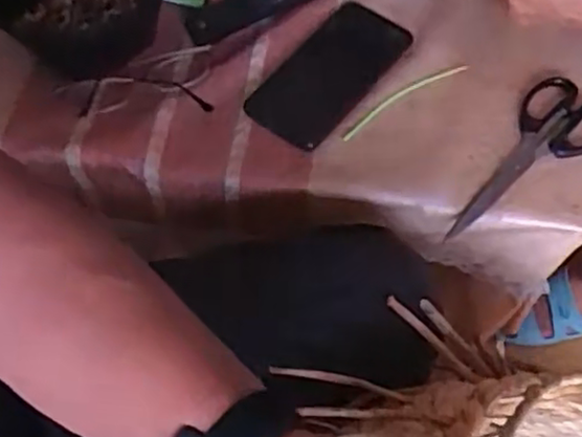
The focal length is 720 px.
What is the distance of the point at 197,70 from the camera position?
2.077ft

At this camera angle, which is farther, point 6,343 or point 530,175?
point 530,175

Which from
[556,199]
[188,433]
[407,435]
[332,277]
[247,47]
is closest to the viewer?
[188,433]

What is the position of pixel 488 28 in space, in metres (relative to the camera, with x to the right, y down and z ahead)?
(0.185, -0.177, 0.665)

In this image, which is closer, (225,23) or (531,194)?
(531,194)

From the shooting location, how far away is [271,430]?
27.6cm

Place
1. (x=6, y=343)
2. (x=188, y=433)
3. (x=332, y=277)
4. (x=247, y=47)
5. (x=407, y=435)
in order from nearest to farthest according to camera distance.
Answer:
(x=188, y=433), (x=6, y=343), (x=407, y=435), (x=332, y=277), (x=247, y=47)

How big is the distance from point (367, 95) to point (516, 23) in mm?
147

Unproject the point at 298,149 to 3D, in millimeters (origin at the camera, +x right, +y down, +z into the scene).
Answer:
(7, -58, 602)

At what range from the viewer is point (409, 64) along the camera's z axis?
25.47 inches

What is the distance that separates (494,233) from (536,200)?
4.4 cm

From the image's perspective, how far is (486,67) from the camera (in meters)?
0.645

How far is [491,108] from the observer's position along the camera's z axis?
62.7cm

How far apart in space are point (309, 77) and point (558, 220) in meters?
0.246

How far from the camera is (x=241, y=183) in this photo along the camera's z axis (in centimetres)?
58.8

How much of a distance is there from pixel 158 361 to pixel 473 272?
414 millimetres

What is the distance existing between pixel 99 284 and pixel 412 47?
448 millimetres

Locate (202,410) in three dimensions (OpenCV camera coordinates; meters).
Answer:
(-0.034, 0.074, 0.276)

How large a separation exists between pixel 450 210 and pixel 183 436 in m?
0.352

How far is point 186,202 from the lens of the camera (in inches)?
24.19

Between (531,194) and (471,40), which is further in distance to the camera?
(471,40)

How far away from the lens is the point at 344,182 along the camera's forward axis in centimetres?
58.1

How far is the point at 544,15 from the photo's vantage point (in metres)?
0.607
